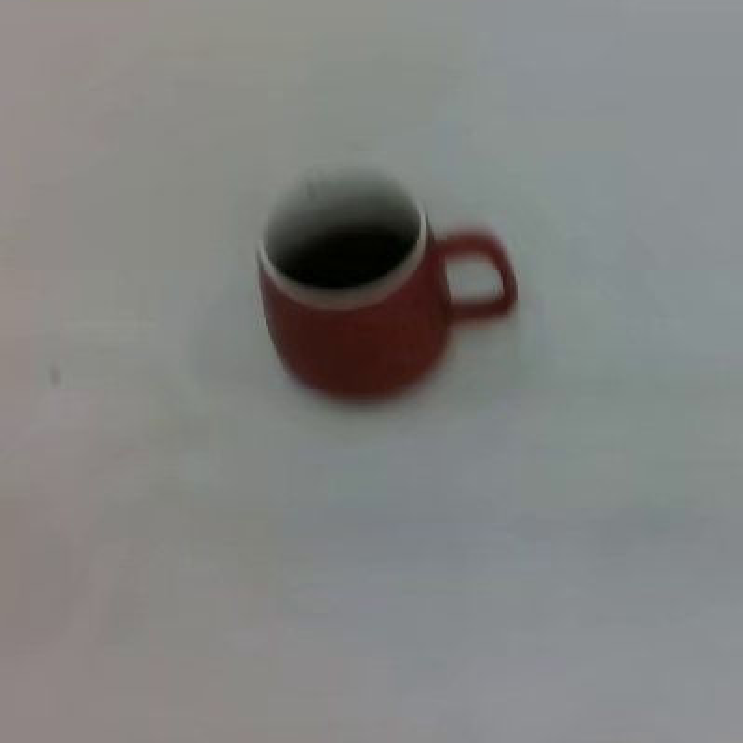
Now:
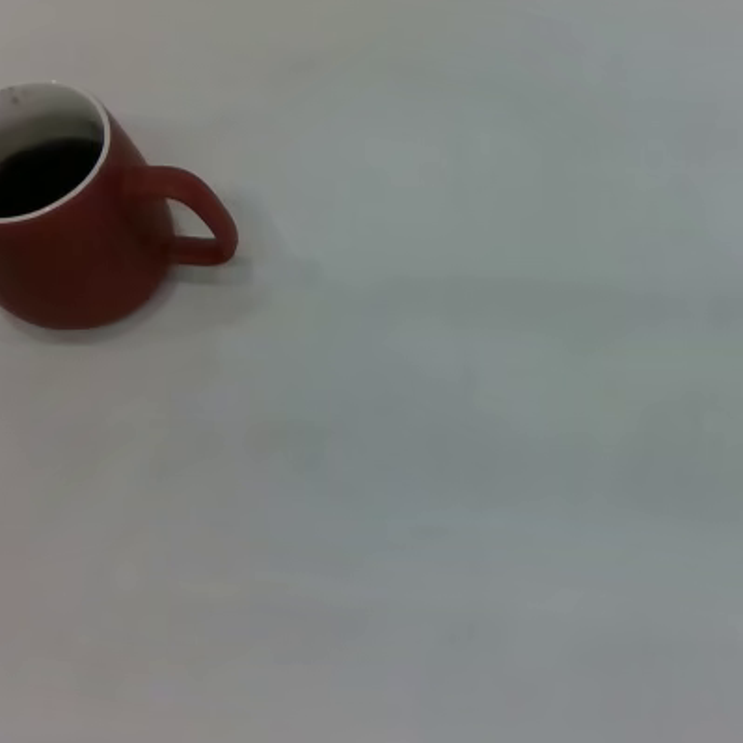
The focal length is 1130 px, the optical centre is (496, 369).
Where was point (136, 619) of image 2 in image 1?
[98, 736]
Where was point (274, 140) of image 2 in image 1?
[225, 254]
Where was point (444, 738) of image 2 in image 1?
out of view
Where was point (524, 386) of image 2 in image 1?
[475, 485]
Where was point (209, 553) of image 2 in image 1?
[170, 667]
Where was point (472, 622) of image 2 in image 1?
[432, 723]
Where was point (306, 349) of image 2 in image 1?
[261, 457]
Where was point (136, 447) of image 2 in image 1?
[95, 563]
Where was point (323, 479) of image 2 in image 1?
[281, 586]
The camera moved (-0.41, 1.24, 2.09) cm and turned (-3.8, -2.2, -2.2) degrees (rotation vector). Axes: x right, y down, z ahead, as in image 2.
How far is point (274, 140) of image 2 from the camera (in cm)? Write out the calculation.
In image 1: (225, 254)
Lens distortion: small
Without the rotation = (225, 254) rotated by (3.8, 2.2, 2.2) degrees = (274, 169)
Parallax in y = 169 - 140 = 29 px
Pixels from centre = 169 - 369 = -200 px
Depth = (focal length * move down - pixels from centre * move ahead) / parallax = (1130 * 1.24 - (-200) * 2.09) / 29 = (1401.2 - (-418)) / 29 = 1819.2 / 29 = 62.7 cm
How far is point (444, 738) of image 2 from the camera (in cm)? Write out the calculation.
In image 1: out of view, so can't triangulate
Depth ~ 47.2 cm
